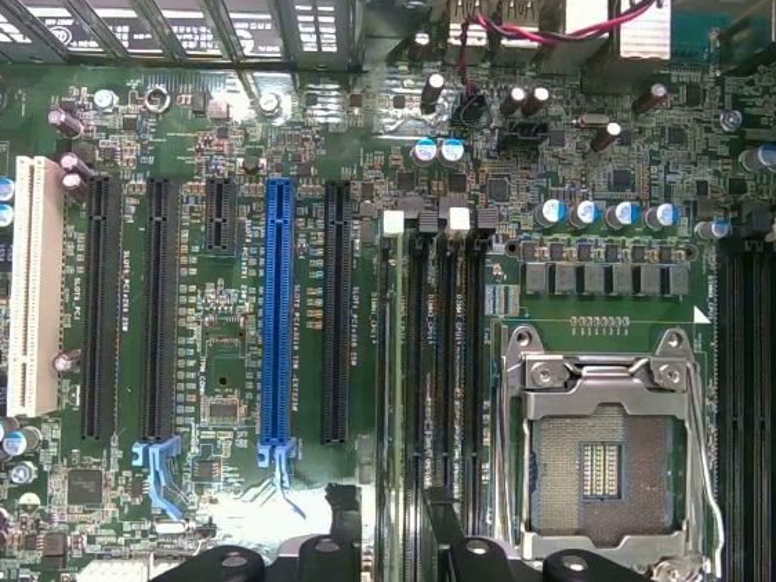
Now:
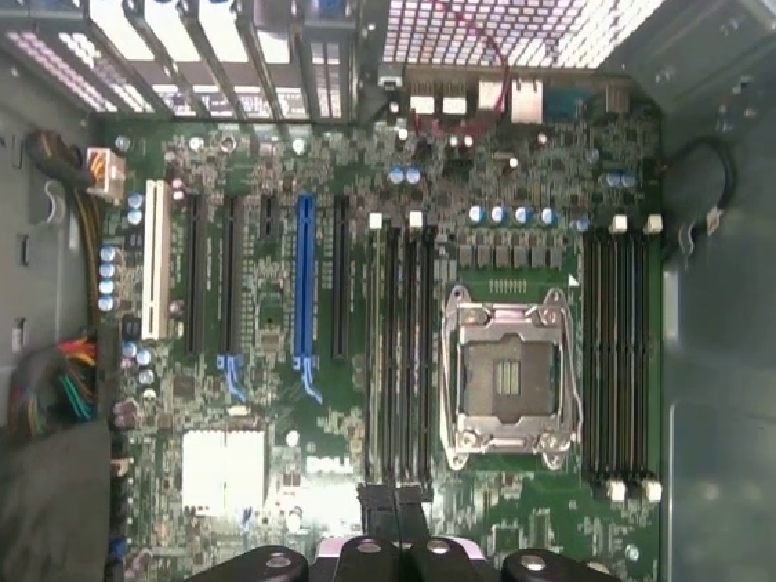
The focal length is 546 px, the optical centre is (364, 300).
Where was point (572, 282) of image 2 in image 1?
[699, 319]
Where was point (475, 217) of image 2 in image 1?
[552, 216]
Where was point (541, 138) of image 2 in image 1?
[658, 91]
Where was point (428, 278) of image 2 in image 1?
[477, 313]
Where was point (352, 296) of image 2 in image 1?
[355, 342]
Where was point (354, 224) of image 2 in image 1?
[357, 227]
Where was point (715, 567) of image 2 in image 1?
out of view
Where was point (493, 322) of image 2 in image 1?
[581, 384]
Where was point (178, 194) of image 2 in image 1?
[72, 178]
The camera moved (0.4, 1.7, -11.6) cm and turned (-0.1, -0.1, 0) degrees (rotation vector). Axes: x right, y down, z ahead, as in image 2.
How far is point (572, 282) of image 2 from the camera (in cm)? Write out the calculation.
In image 1: (699, 319)
Lens distortion: small
Corrected for the turn = (699, 319) rotated by (0.1, 0.1, 0) degrees = (700, 318)
Disparity in x = 700 - 572 = 128 px
Pixels from centre = 700 - 364 = 336 px
Depth = (focal length * move right - pixels from centre * move ahead) / disparity = (546 * 0.4 - 336 * (-11.6)) / 128 = (218.4 - (-3897.6)) / 128 = 4116 / 128 = 32.2 cm
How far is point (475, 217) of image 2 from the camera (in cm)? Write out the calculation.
In image 1: (552, 216)
Lens distortion: small
Corrected for the turn = (552, 216) rotated by (0.1, 0.1, 0) degrees = (553, 215)
Disparity in x = 553 - 475 = 78 px
Pixels from centre = 553 - 364 = 189 px
Depth = (focal length * move right - pixels from centre * move ahead) / disparity = (546 * 0.4 - 189 * (-11.6)) / 78 = (218.4 - (-2192.4)) / 78 = 2410.8 / 78 = 30.9 cm
